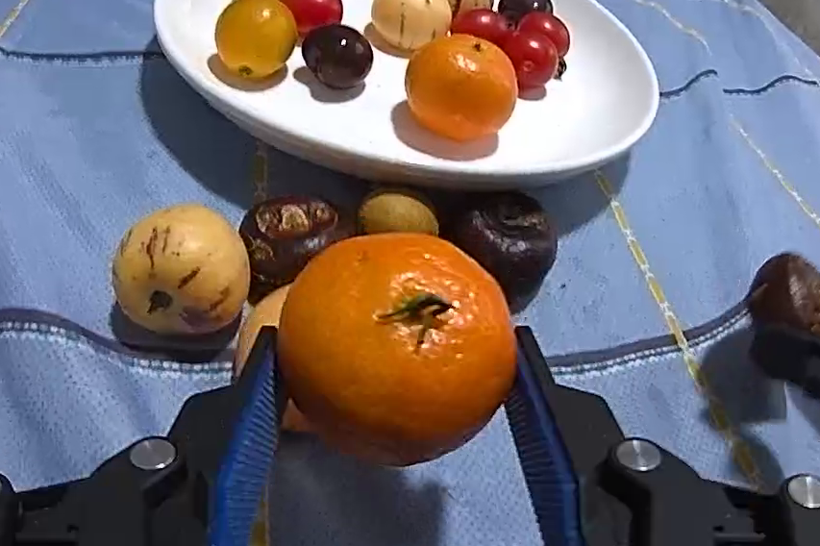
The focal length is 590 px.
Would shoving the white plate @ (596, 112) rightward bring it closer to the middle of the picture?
no

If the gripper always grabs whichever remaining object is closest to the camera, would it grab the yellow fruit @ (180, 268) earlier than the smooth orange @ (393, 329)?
no

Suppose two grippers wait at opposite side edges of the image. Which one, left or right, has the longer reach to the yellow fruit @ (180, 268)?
right

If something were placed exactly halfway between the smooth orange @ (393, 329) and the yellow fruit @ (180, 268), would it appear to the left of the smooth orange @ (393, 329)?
yes

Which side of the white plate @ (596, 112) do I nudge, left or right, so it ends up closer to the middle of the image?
right

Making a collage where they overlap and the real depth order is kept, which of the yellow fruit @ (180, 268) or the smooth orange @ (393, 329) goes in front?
the smooth orange

